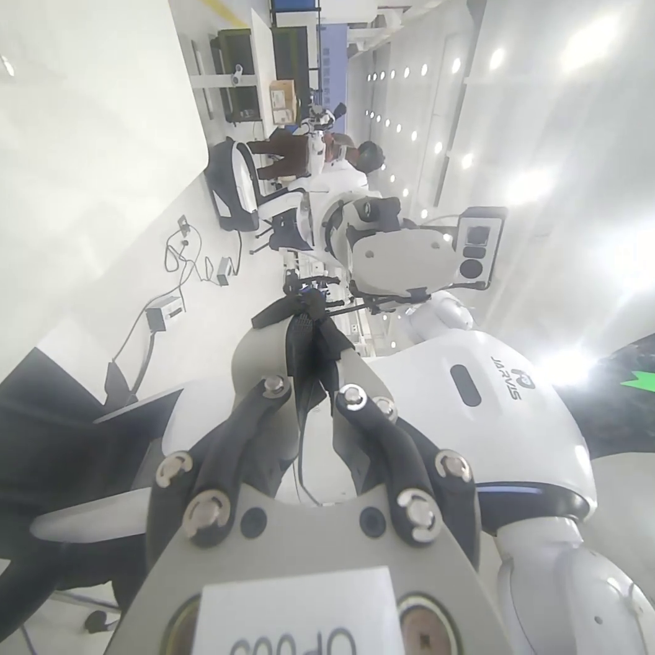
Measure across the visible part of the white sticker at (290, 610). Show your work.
Physical size ~ 3.4 cm
Opposite edges: (200, 610), (396, 610)
Size in pixels = 396 - 200 = 196 px
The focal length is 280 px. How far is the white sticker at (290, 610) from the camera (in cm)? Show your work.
Distance from the camera = focal length * physical size / size in pixels = 280 * 3.4 / 196 = 4.9 cm
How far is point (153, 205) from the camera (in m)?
0.462
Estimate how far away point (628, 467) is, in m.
2.822
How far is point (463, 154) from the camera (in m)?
4.837
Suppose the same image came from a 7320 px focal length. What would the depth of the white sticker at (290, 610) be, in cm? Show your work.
Distance from the camera = focal length * physical size / size in pixels = 7320 * 3.4 / 196 = 127.0 cm
